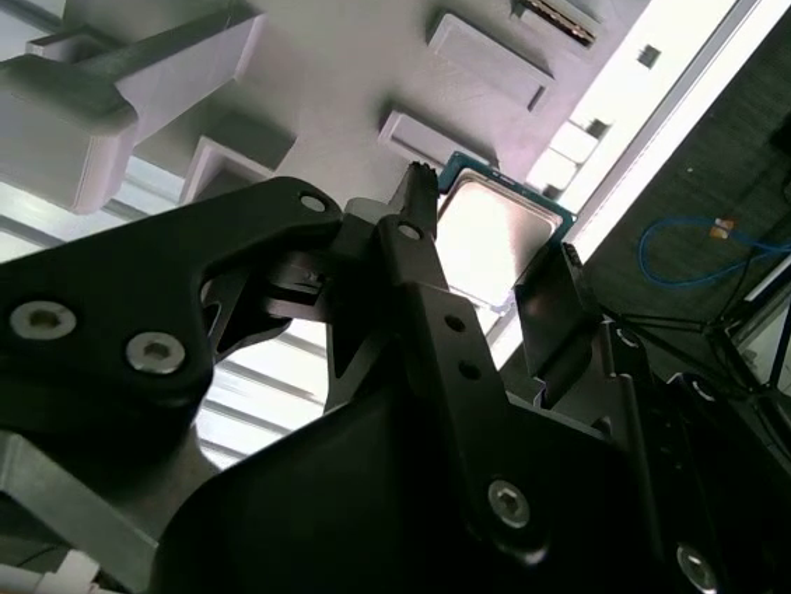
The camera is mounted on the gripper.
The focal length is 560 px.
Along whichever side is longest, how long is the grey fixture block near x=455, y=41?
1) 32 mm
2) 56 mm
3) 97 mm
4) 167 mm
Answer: 2
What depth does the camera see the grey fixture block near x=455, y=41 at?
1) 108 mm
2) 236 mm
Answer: 2
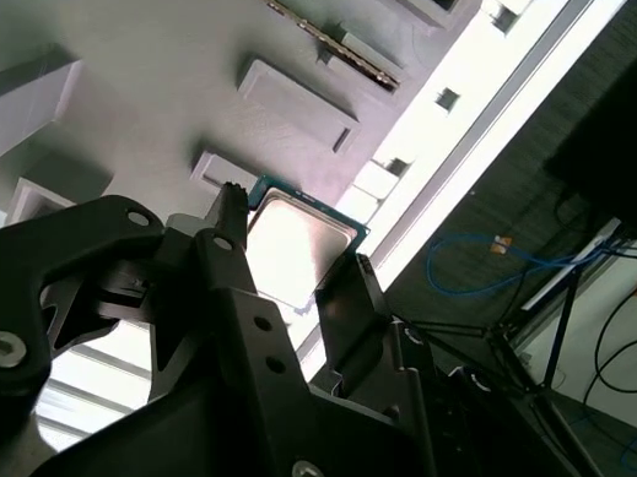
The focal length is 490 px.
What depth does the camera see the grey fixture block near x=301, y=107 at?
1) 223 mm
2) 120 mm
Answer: 1
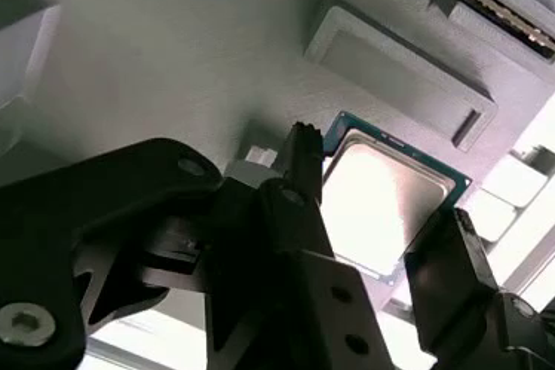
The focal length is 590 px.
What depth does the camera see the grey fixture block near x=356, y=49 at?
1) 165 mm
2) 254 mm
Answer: 1
